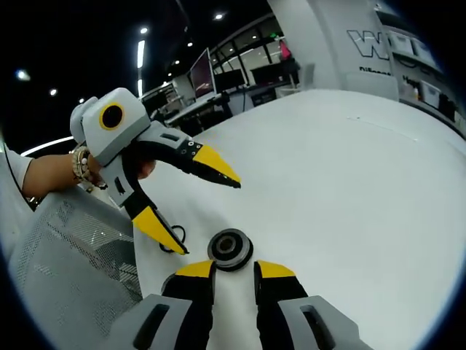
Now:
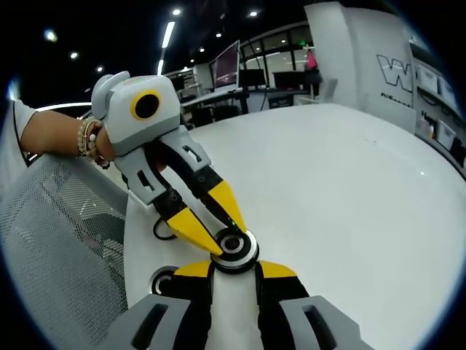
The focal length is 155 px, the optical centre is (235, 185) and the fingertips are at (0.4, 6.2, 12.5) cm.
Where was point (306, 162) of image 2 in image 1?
[291, 153]
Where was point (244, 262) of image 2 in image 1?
[238, 257]
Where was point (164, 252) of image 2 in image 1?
[171, 263]
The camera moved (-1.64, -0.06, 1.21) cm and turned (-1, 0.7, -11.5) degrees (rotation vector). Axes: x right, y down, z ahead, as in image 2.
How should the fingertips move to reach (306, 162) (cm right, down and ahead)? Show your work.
Match in image 1: (291, 153)
Lens distortion: too large to triangulate
Estimated depth ≈ 24.4 cm
Right of the camera ≈ 12.2 cm
Down from the camera ≈ -4.0 cm
From the fingertips = (right, down, depth) − fingertips = (12.2, -4.0, 24.4) − (0.4, 6.2, 12.5) = (11.8, -10.2, 11.9) cm
Would the fingertips close on that exact spot? no
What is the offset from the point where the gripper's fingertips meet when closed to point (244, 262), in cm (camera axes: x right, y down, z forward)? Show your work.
Match in image 1: (238, 257)
Lens distortion: too large to triangulate
Estimated depth ≈ 11.0 cm
Right of the camera ≈ 0.7 cm
Down from the camera ≈ 6.0 cm
From the fingertips = (right, down, depth) − fingertips = (0.7, 6.0, 11.0) − (0.4, 6.2, 12.5) = (0.3, -0.2, -1.5) cm
Would the fingertips close on that exact spot? yes
